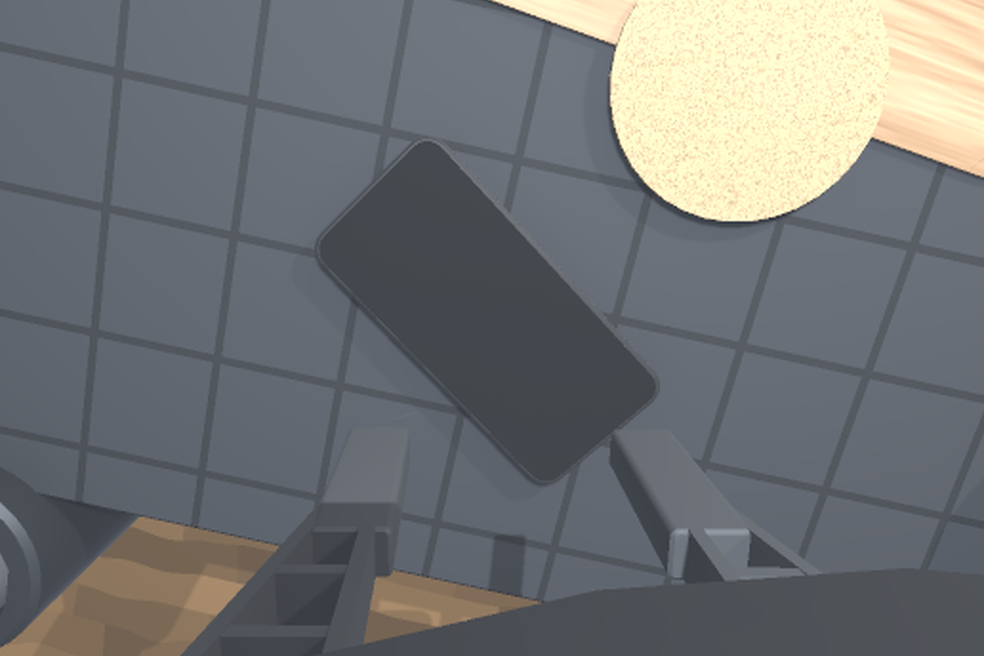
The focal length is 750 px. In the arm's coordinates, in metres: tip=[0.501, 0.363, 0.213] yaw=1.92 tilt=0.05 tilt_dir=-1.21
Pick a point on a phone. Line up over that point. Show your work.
Phone: at (485, 311)
Where the gripper would land: (500, 291)
Gap right in the picture ≈ -0.007 m
Gap up in the picture ≈ -0.009 m
Picture right, in the arm's axes = (cos(yaw), sin(yaw)) = (cos(1.92), sin(1.92)) = (-0.342, 0.940)
Picture up, in the arm's axes = (-sin(yaw), cos(yaw)) = (-0.940, -0.342)
Move = gap right × picture right + gap up × picture up = -0.007 × (-0.342, 0.940) + (-0.009) × (-0.940, -0.342) = (0.011, -0.004) m
Target = tip + move = (0.501, 0.363) + (0.011, -0.004) = (0.512, 0.359) m
Distance to move = √(0.011² + (-0.004)²) = 0.012 m
Already lined up (within 0.02 m)? 0.012 < 0.02, so yes
